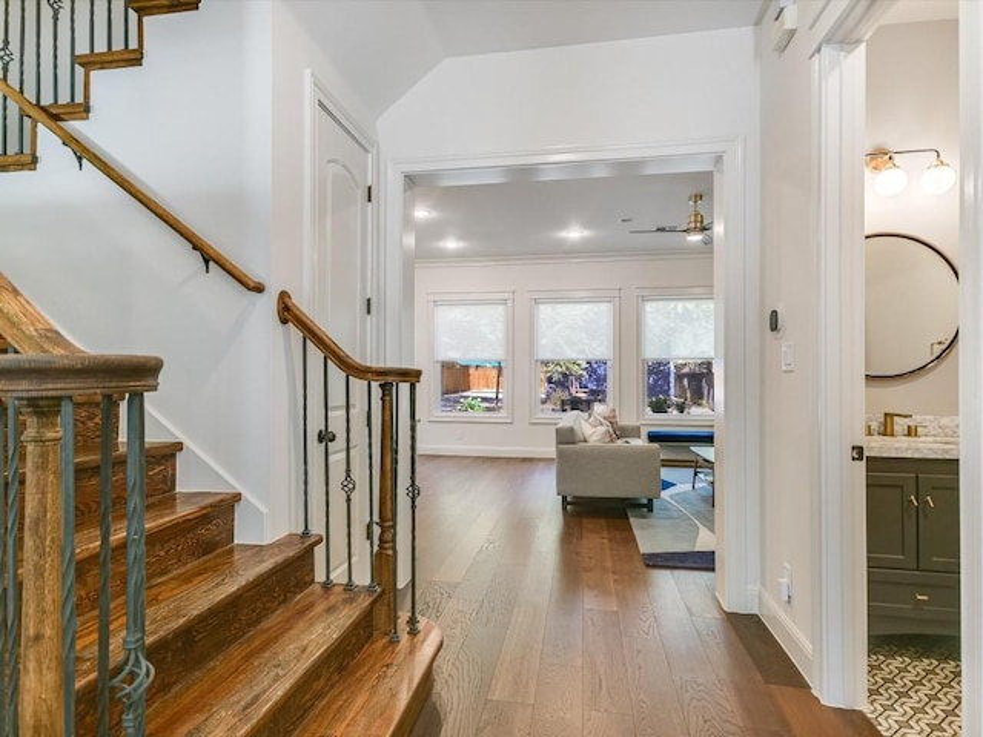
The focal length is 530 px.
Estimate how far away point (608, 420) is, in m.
5.535
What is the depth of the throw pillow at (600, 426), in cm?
494.9
